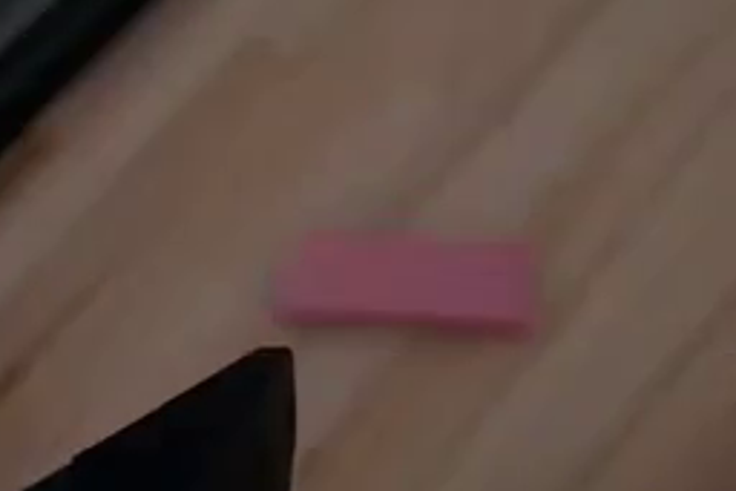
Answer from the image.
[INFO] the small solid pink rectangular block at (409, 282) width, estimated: 2.7 cm
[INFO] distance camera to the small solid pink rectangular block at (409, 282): 29.6 cm
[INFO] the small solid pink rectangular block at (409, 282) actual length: 8.4 cm
